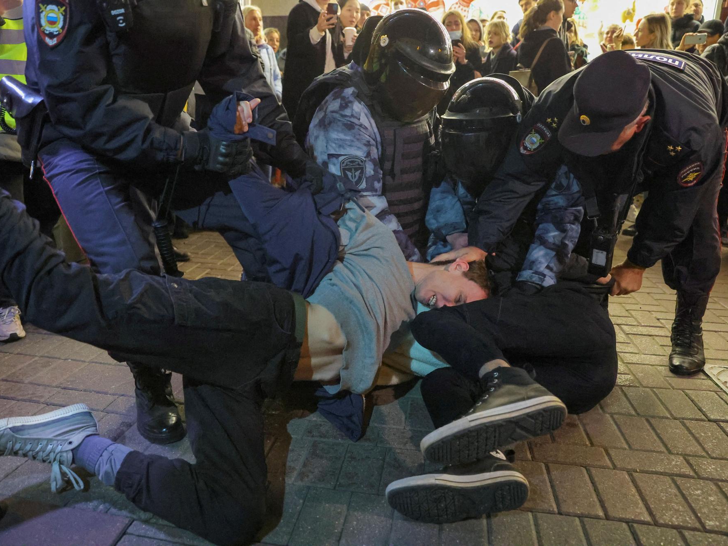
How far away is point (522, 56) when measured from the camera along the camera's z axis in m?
4.83

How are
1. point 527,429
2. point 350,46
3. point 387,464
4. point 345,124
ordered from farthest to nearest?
point 350,46 > point 345,124 > point 387,464 > point 527,429

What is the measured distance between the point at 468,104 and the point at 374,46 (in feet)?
1.98

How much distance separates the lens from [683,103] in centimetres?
248

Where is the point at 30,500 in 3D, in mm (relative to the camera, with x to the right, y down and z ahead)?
(-1193, 815, 1887)

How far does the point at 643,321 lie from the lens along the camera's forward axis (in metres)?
3.64

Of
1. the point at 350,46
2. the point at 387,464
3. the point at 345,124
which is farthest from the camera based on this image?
the point at 350,46

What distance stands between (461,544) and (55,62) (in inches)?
84.8

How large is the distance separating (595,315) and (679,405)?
0.69 meters

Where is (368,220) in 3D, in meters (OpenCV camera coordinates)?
(0.02, -0.24, 2.45)

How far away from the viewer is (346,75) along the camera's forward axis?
9.76ft

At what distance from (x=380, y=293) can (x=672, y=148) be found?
5.07 feet

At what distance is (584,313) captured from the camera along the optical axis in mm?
2399

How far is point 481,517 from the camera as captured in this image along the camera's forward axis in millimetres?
1879

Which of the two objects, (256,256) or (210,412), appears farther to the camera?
(256,256)

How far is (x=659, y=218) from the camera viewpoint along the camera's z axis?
9.10 feet

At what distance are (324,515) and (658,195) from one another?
7.29ft

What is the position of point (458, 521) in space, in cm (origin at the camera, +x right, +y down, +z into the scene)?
(32, 85, 186)

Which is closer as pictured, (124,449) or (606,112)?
(124,449)

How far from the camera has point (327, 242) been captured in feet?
7.27

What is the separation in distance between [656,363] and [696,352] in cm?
23

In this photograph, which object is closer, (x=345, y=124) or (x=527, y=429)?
(x=527, y=429)

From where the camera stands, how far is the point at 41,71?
1.88m
